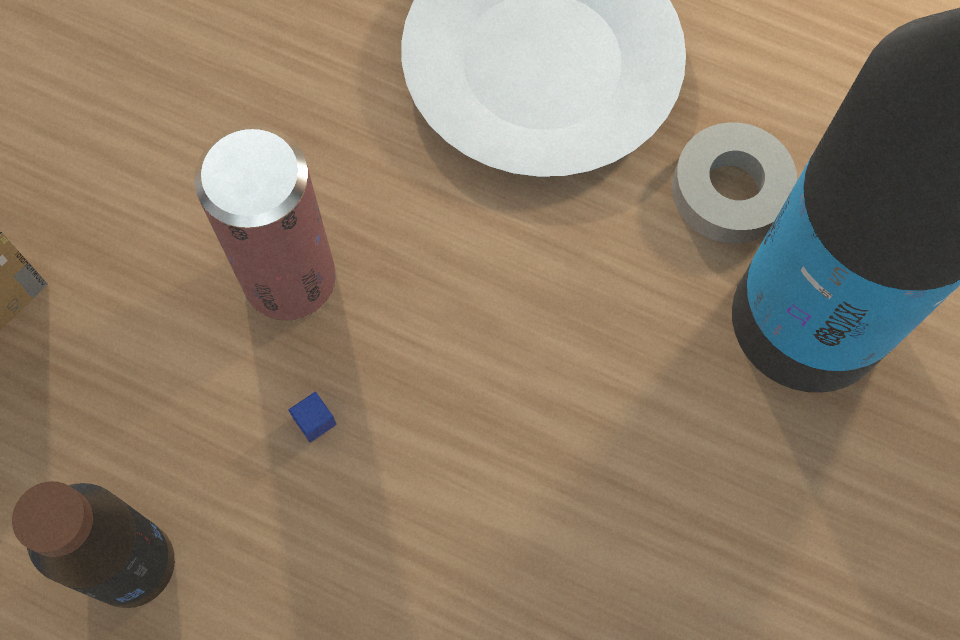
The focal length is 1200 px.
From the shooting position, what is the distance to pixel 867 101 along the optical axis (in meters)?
0.455

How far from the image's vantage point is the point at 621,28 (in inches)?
28.93

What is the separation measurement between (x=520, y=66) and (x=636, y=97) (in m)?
0.073

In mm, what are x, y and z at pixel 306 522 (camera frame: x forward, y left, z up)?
(635, 92, -108)

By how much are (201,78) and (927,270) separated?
0.442 meters

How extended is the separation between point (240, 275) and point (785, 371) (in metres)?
0.295

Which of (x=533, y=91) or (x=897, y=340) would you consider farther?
(x=533, y=91)

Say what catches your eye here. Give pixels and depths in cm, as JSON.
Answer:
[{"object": "plate", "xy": [544, 78], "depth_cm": 72.5}]

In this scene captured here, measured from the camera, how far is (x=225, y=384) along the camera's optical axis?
2.169ft

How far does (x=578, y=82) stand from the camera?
2.376 feet

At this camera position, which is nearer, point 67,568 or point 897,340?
point 67,568

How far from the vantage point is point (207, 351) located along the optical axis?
668 mm

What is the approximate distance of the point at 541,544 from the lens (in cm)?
63.3

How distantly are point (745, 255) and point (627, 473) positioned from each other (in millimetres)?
148

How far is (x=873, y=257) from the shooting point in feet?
1.642

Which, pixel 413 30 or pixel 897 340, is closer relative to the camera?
pixel 897 340

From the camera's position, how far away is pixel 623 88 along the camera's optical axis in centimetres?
72.1

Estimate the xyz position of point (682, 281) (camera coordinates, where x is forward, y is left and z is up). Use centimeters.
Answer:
(68.5, -11.6, 2.2)
